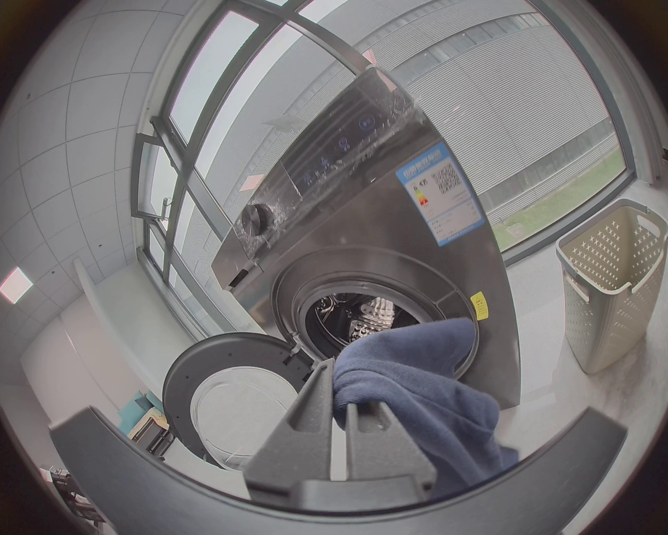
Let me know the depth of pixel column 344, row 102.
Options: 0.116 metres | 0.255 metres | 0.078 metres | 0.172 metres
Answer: 0.172 metres
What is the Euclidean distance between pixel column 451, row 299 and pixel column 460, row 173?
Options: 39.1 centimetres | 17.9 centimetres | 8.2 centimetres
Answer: 17.9 centimetres
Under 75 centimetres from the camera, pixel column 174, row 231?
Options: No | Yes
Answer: No
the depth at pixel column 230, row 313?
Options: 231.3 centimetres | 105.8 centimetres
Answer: 231.3 centimetres
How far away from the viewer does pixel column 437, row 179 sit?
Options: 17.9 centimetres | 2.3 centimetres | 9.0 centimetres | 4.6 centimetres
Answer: 17.9 centimetres
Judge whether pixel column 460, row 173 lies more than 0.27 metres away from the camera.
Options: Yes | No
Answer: No
